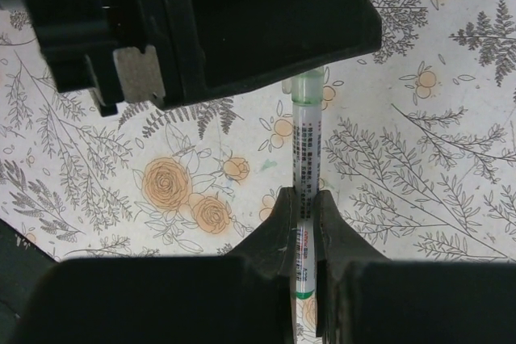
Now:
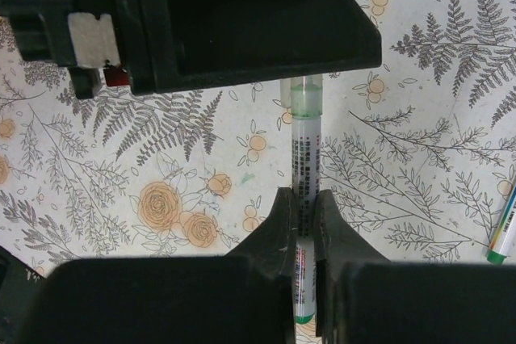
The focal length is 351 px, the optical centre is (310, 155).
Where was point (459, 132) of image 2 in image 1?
[513, 142]
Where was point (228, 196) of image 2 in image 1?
[244, 182]
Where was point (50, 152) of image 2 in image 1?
[41, 110]
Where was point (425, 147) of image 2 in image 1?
[473, 154]
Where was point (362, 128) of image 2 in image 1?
[405, 125]
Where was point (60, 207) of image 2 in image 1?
[54, 172]
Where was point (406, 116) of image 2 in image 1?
[456, 118]
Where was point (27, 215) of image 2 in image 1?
[16, 177]
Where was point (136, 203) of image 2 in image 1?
[140, 178]
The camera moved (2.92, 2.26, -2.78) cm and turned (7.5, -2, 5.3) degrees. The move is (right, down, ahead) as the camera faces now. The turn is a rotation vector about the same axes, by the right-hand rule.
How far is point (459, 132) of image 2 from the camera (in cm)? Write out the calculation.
Match in image 1: (513, 142)
Lens distortion: small
Corrected for the turn = (513, 142) rotated by (-7.5, 2, -5.3) degrees = (530, 168)
Disparity in x = 530 − 459 = 71 px
Pixels from centre = 530 − 310 = 220 px
Depth = (focal length × move right − pixels from centre × move ahead) / disparity = (351 × 2.92 − 220 × (-2.78)) / 71 = (1024.92 − (-611.6)) / 71 = 1636.52 / 71 = 23.0 cm
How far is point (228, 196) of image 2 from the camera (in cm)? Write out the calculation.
Match in image 1: (244, 182)
Lens distortion: small
Corrected for the turn = (244, 182) rotated by (-7.5, 2, -5.3) degrees = (260, 234)
Disparity in y = 234 − 196 = 38 px
Pixels from centre = 234 − 155 = 79 px
Depth = (focal length × move down − pixels from centre × move ahead) / disparity = (351 × 2.26 − 79 × (-2.78)) / 38 = (793.26 − (-219.62)) / 38 = 1012.88 / 38 = 26.7 cm
